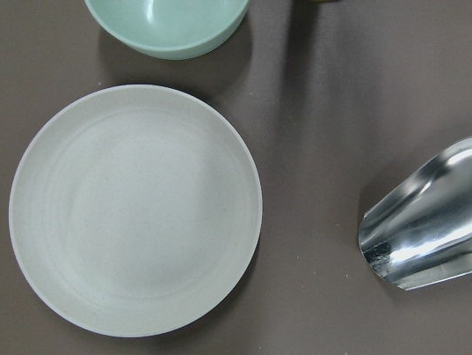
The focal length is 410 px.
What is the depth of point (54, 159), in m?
0.334
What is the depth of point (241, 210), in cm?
33.8
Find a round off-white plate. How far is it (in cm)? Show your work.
Pixel: (135, 209)
Edges: (9, 210), (261, 210)
Span in the image = 261 - 9 = 252 px
Actual span ≈ 19.9 cm
Distance = focal length · actual span / span in the image = 410 · 19.9 / 252 = 32.4 cm
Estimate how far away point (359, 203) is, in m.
0.346
